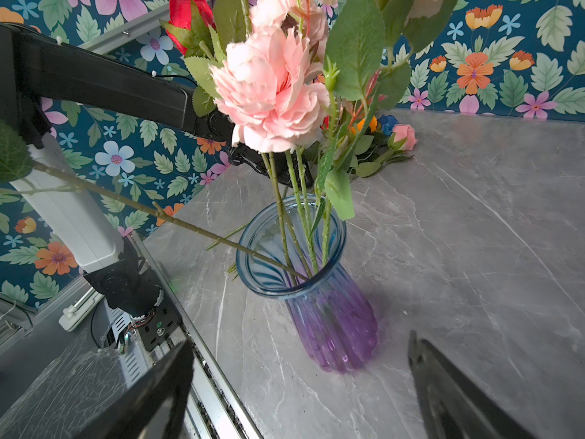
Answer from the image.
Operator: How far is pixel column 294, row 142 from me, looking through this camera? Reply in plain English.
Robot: 14.7 cm, roughly.
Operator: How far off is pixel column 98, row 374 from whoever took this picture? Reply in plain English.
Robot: 46.8 cm, roughly.
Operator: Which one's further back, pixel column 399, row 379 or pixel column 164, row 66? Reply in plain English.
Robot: Pixel column 164, row 66 is the farther one.
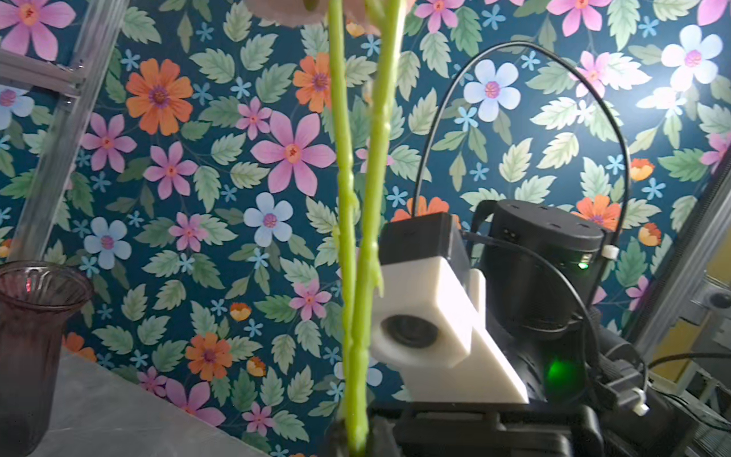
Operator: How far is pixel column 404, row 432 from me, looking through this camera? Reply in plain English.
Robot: 16.0 cm, roughly.
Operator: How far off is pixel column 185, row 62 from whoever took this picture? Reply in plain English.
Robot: 63.5 cm, roughly.
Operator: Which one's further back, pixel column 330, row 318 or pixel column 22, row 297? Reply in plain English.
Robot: Pixel column 330, row 318 is the farther one.
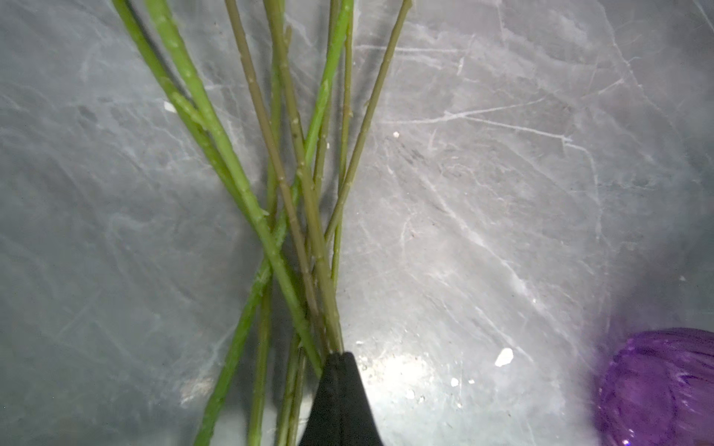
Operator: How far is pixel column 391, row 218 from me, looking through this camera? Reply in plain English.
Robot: 13.3 cm, roughly.
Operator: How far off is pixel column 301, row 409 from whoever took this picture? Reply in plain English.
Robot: 11.7 cm, roughly.
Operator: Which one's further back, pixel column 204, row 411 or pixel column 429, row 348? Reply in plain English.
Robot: Pixel column 429, row 348 is the farther one.
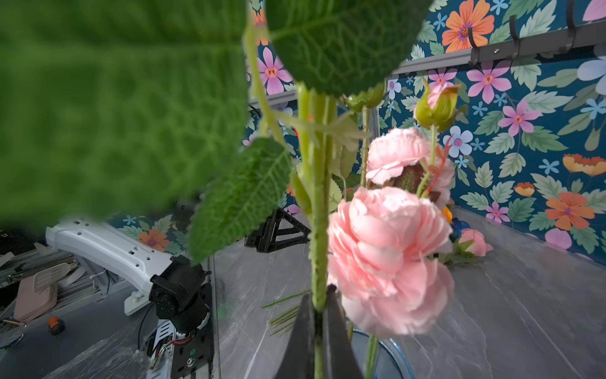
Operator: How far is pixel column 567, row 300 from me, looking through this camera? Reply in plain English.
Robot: 37.4 cm, roughly.
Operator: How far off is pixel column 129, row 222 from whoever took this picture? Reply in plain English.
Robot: 64.1 cm, roughly.
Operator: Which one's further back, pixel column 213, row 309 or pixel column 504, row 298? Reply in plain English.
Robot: Pixel column 213, row 309 is the farther one.
